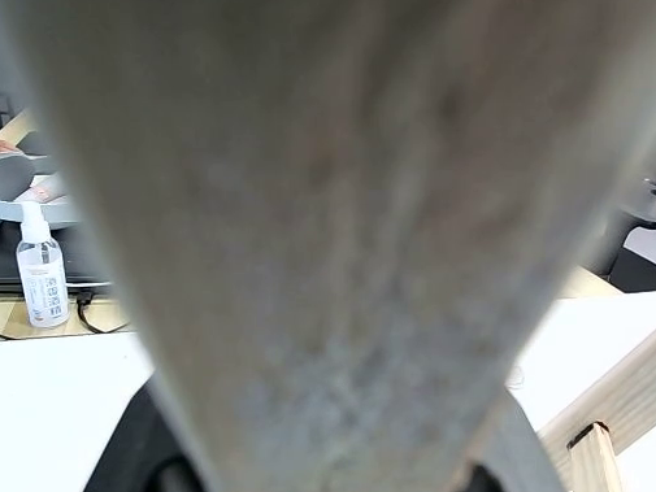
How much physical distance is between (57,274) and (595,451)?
0.488 m

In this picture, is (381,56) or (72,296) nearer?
(381,56)

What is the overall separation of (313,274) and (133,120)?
23 mm

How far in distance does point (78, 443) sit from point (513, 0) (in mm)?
404

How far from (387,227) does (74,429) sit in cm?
39.6

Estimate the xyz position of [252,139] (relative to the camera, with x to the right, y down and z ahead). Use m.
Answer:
(-0.007, -0.010, 0.038)

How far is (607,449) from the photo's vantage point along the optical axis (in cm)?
22.8

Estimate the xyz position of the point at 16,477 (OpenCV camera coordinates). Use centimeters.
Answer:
(-23.6, 17.5, 28.4)

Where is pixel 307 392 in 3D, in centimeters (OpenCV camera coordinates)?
(-0.3, 1.9, 4.9)

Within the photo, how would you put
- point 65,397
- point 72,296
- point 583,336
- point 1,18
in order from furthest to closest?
point 583,336, point 72,296, point 65,397, point 1,18

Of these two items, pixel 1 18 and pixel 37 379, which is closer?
pixel 1 18

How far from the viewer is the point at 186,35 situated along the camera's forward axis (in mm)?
36

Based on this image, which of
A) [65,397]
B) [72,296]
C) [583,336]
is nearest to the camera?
[65,397]

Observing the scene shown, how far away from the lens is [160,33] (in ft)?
0.119

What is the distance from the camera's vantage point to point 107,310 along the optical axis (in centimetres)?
47.1

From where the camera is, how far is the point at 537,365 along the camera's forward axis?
53.3 cm

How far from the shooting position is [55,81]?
3.7 centimetres

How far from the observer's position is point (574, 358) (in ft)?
1.849

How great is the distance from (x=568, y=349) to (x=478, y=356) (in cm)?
64.8

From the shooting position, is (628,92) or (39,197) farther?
(39,197)

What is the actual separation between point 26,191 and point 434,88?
24.91 inches

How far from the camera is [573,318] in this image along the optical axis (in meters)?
0.664

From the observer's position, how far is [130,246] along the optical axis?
0.041m
